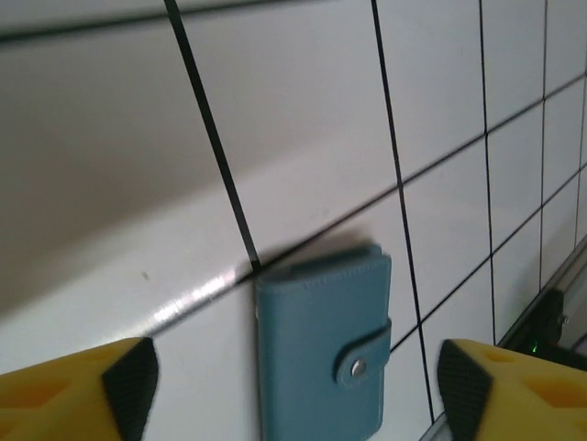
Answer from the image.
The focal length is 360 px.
Let me know whether the spot at pixel (168,178) is farther from the camera than 0.26 metres. (yes/no) -> no
How far away from the viewer does the card holder at (321,354) sit (metres)? Leave out the unit. -> 0.167
Report the depth value at the small round metal snap at (356,368). (Unit: metres) Leave out the unit. -> 0.178
When you look at this picture and think about how far things are from the camera, which would you say is nearer, the spot at pixel (582,274) or the spot at pixel (76,204)? -> spot at pixel (76,204)
What's the straight distance from the small round metal snap at (356,368) over to the card holder at (321,354) (metres)? Leave out the unit. -> 0.024
camera to the spot at pixel (493,61) distance pls
(Unit: metres) Leave out the unit. -> 0.244
